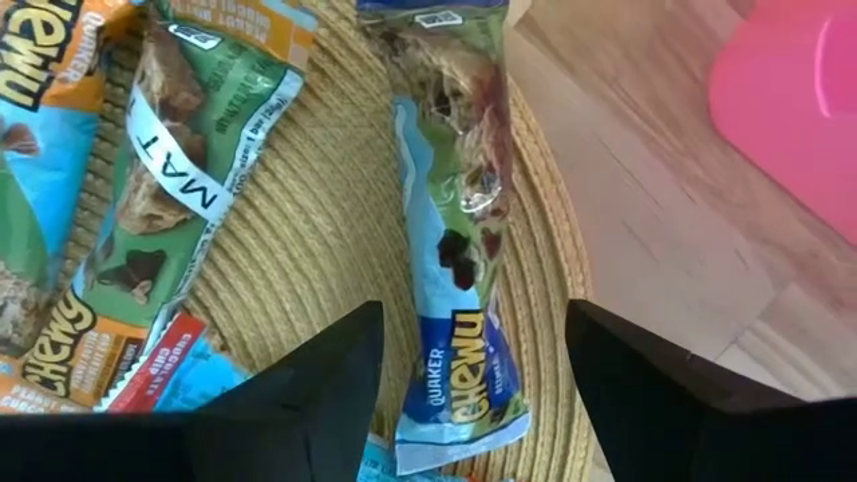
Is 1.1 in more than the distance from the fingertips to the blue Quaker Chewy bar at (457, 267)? Yes
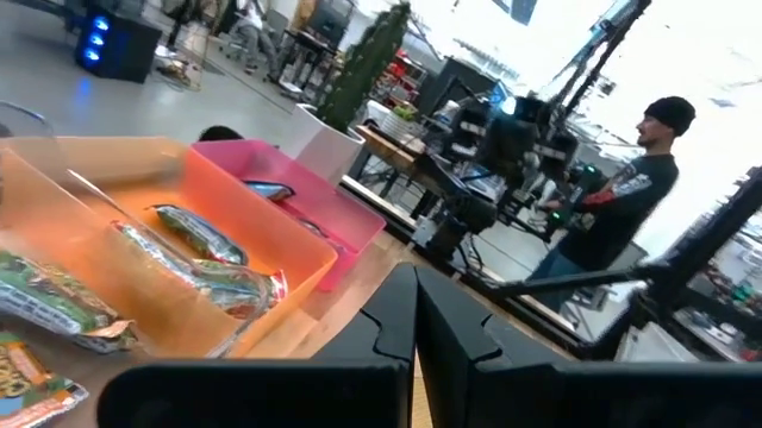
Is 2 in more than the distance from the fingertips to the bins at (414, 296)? Yes
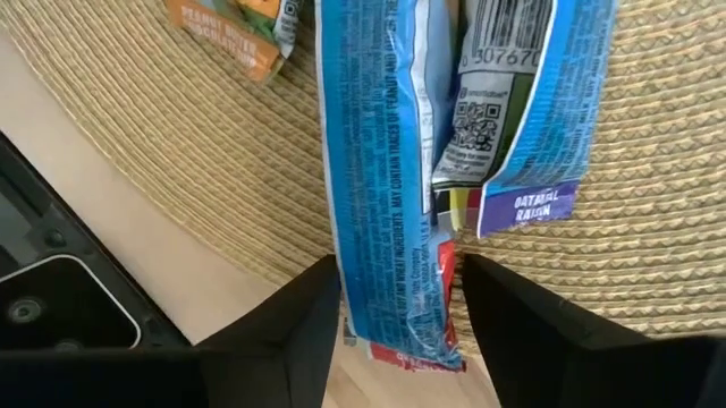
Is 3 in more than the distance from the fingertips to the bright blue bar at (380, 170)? Yes
